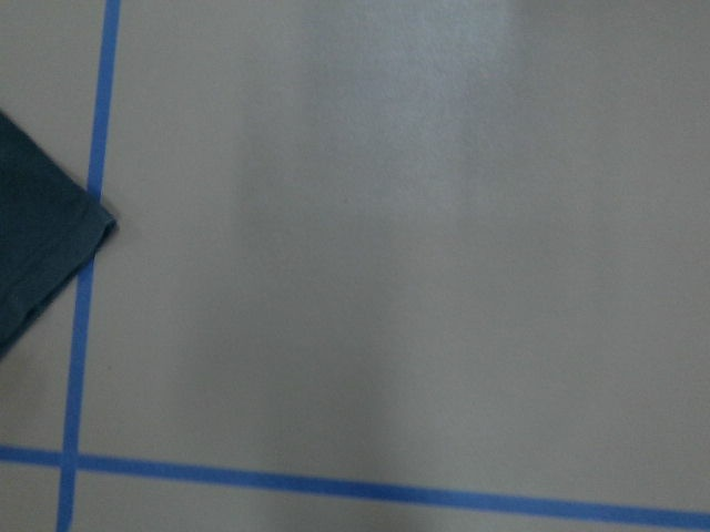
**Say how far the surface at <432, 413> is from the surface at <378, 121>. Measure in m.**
The estimated distance from the surface at <378, 121> to the surface at <432, 413> is 0.176 m.

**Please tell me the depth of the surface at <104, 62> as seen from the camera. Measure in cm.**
Seen from the camera, the surface at <104, 62> lies at a depth of 32.1 cm.

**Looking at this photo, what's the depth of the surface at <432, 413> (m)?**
The range from the camera to the surface at <432, 413> is 0.299 m.

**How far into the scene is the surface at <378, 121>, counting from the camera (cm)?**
Measured from the camera, the surface at <378, 121> is 30.8 cm away.

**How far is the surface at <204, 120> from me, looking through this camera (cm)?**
The depth of the surface at <204, 120> is 31.5 cm.

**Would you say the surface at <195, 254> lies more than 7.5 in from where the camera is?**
yes

